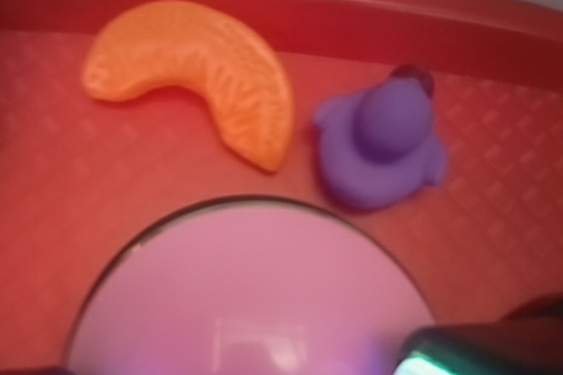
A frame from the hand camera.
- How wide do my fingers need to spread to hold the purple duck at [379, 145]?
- 2.7 centimeters.
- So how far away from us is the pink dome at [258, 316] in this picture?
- 7.5 centimeters.
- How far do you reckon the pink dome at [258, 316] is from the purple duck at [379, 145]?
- 5.0 centimeters.
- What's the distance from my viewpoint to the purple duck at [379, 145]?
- 9.3 centimeters.
